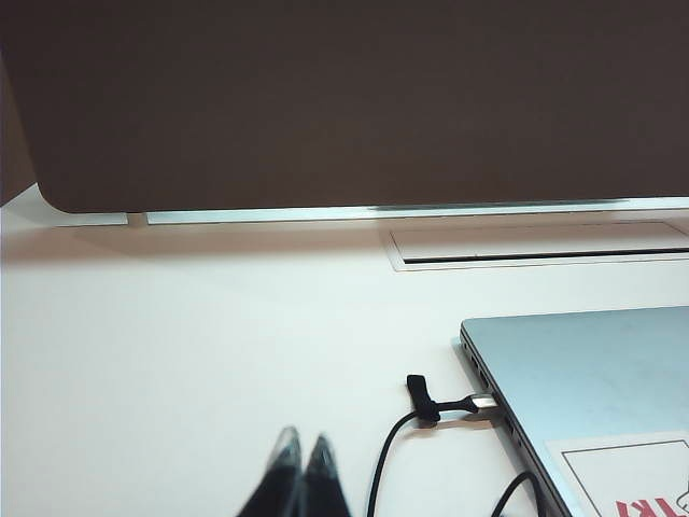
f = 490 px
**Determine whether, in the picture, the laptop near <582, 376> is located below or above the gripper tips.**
Above.

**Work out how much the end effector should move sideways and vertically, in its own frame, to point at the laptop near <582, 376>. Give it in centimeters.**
16.5 cm right, 15.5 cm down.

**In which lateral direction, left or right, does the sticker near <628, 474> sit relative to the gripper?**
Right.

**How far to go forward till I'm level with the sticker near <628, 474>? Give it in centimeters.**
11.3 cm.

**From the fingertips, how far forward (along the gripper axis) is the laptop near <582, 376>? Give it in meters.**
0.194 m.

